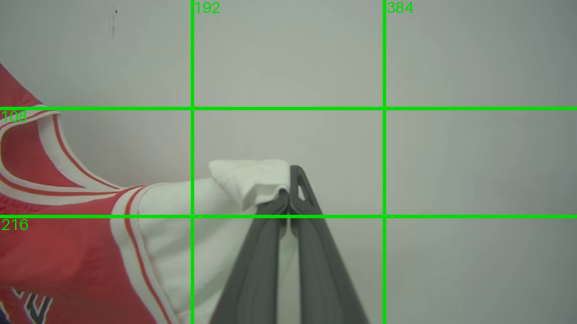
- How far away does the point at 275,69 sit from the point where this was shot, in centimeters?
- approx. 31 cm
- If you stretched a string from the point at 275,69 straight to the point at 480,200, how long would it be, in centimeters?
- approx. 35 cm
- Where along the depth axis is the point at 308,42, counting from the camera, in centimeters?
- approx. 30 cm
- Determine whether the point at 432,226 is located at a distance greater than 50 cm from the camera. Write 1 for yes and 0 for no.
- 0
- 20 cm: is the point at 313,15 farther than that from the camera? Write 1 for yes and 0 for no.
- 1
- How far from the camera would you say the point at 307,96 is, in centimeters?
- approx. 31 cm
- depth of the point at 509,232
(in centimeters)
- approx. 31 cm
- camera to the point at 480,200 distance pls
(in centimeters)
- approx. 31 cm
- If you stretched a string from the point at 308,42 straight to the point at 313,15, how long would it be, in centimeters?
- approx. 3 cm
